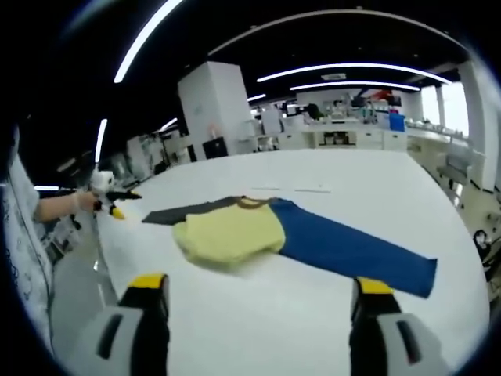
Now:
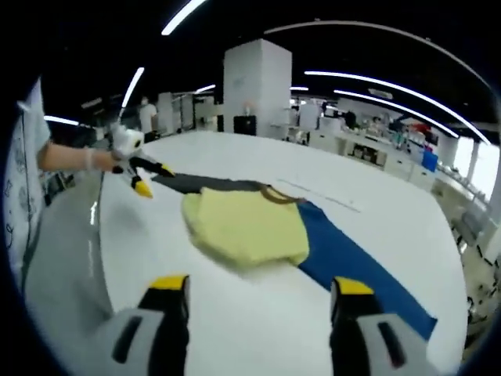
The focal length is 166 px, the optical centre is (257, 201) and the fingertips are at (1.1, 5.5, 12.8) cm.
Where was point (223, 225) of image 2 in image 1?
[209, 239]
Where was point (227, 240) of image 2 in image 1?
[213, 248]
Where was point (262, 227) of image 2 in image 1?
[241, 231]
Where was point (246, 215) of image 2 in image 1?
[226, 226]
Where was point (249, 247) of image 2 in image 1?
[232, 249]
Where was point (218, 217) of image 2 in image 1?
[203, 234]
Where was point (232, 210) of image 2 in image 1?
[214, 225]
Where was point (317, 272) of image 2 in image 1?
[297, 254]
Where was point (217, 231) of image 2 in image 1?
[204, 244]
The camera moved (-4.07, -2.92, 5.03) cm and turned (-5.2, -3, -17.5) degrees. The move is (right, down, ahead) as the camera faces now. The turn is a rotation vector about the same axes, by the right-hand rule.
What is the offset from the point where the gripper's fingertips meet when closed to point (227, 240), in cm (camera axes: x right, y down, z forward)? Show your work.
Match in image 1: (213, 248)
Lens distortion: small
Without the rotation = (213, 248) rotated by (5.2, 3, 17.5) degrees = (213, 218)
Parallax in y = 218 - 240 = -22 px
Pixels from centre = 218 - 201 = 17 px
Depth = (focal length * move down - pixels from centre * move ahead) / parallax = (166 * (-2.92) - 17 * 5.03) / (-22) = (-484.72 - 85.51) / (-22) = -570.23 / (-22) = 25.9 cm
Right of the camera ≈ -4.9 cm
Down from the camera ≈ 6.2 cm
From the fingertips = (right, down, depth) - fingertips = (-4.9, 6.2, 25.9) - (1.1, 5.5, 12.8) = (-6.0, 0.7, 13.1) cm
If I closed now, would that point be between the fingertips? no
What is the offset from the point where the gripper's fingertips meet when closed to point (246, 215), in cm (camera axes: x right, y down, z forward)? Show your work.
Match in image 1: (226, 226)
Lens distortion: too large to triangulate
Depth by eye ≈ 35.3 cm
Right of the camera = (x - centre x) * depth / focal length = (246 - 257) * 35.3 / 166 = -2.3 cm
Down from the camera = (y - centre y) * depth / focal length = (215 - 201) * 35.3 / 166 = 3.0 cm
From the fingertips = (right, down, depth) - fingertips = (-2.3, 3.0, 35.3) - (1.1, 5.5, 12.8) = (-3.4, -2.5, 22.5) cm
If I closed now, would that point be between the fingertips? no
